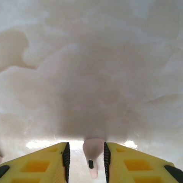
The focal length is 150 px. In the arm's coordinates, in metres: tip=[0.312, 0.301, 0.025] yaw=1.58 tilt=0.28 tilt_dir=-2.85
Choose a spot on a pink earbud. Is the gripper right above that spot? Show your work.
Pink earbud: pixel (92, 154)
Going straight down, the gripper lands at: (88, 137)
Error right in the image: about 0.003 m
Error up in the image: about -0.011 m
Image right, in the arm's axes = (cos(yaw), sin(yaw)) = (cos(1.58), sin(1.58)) = (-0.009, 1.000)
Image up, in the arm's axes = (-sin(yaw), cos(yaw)) = (-1.000, -0.009)
Move = error right * image right + error up * image up = 0.003 * (-0.009, 1.000) + (-0.011) * (-1.000, -0.009) = (0.011, 0.003) m
Target = tip + move = (0.312, 0.301) + (0.011, 0.003) = (0.323, 0.304) m
Length of the move = sqrt(0.011^2 + 0.003^2) = 0.011 m
Lined up (within 0.02 m)? 0.011 < 0.02, so yes
